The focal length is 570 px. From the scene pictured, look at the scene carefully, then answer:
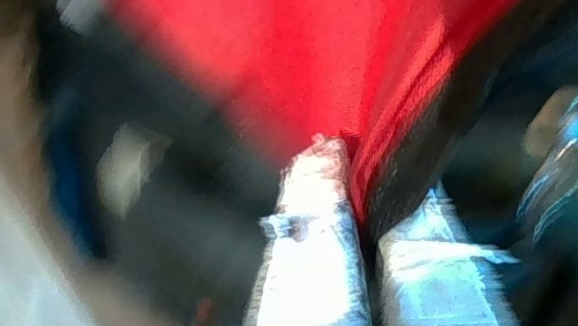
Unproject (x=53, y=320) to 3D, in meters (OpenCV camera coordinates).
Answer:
(-0.278, 0.186, 0.677)

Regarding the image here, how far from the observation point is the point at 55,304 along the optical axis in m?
0.66

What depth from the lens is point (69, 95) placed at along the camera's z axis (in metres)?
0.51

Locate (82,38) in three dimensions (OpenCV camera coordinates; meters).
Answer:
(-0.167, -0.100, 0.474)

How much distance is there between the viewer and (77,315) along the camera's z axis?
643 millimetres

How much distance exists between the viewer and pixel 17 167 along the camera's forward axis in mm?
600

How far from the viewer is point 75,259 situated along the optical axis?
60.5 centimetres

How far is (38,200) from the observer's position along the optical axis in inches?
23.73

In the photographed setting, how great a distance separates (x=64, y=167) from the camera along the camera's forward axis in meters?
0.55

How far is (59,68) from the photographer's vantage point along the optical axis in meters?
0.51

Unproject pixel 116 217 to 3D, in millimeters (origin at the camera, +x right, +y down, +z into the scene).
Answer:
(-161, 52, 538)

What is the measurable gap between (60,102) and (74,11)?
3.57 inches

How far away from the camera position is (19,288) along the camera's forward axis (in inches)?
27.37
